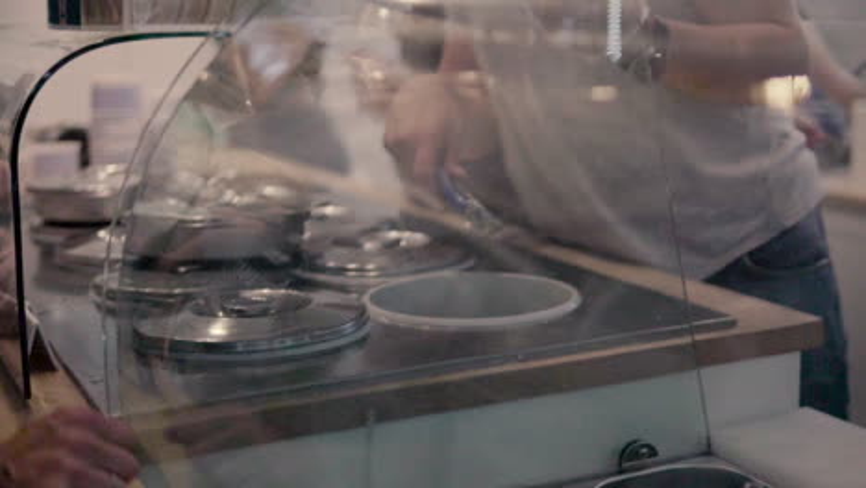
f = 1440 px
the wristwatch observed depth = 5.0 ft
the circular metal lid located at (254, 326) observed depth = 4.6 ft
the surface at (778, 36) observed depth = 5.0 ft
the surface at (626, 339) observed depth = 4.7 ft
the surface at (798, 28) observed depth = 5.0 ft
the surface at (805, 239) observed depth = 6.8 ft
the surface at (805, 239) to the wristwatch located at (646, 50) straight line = 2.2 ft
